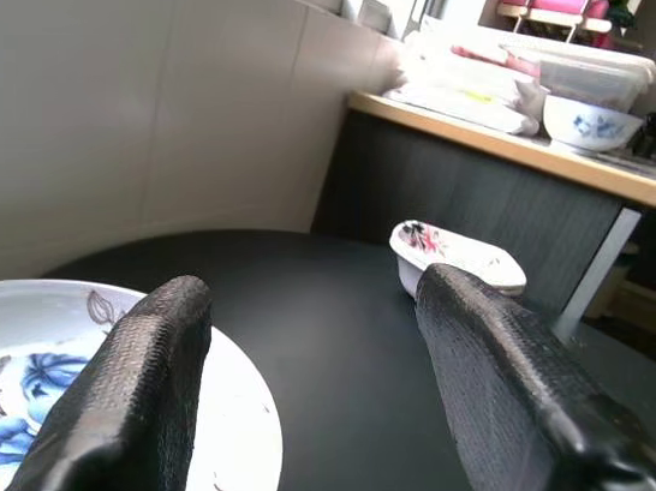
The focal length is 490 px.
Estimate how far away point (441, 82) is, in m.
0.75
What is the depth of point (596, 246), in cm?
57.5
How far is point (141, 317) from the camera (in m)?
0.08
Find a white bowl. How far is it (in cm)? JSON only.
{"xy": [578, 125], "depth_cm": 63.0}
